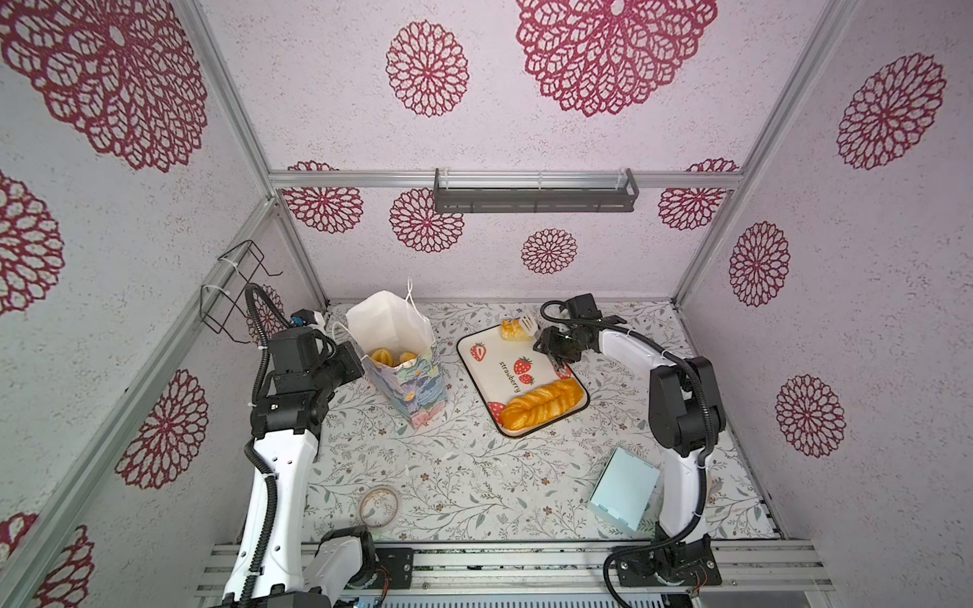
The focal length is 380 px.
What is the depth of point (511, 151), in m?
0.909
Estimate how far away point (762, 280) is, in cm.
92.5
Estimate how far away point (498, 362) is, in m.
1.084
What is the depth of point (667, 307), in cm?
123.7
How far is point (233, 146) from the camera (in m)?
0.853
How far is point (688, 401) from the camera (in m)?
0.591
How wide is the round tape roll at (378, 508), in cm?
8.7
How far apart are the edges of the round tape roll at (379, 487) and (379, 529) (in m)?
0.084
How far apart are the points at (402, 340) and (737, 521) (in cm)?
88.9
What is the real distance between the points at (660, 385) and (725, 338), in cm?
68.1
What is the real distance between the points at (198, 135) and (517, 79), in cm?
64.9
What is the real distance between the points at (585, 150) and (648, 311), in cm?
55.7
